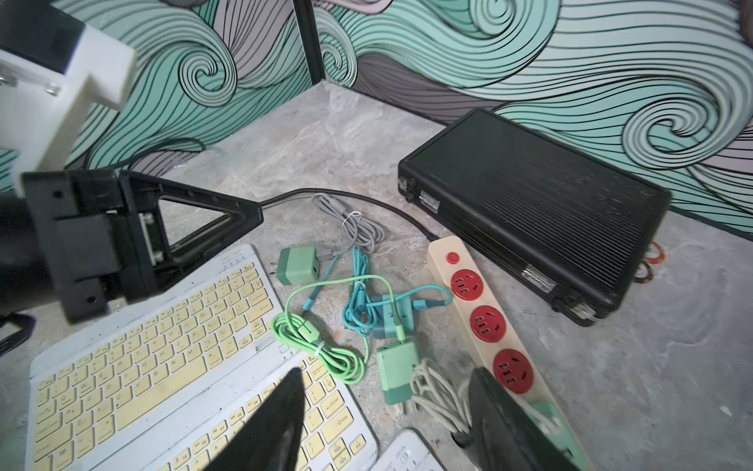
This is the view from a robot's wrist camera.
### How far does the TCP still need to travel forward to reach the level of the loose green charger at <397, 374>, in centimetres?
Roughly 10.7 centimetres.

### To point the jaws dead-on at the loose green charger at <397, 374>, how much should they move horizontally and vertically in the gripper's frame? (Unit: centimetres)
1.2 centimetres right, then 13.7 centimetres down.

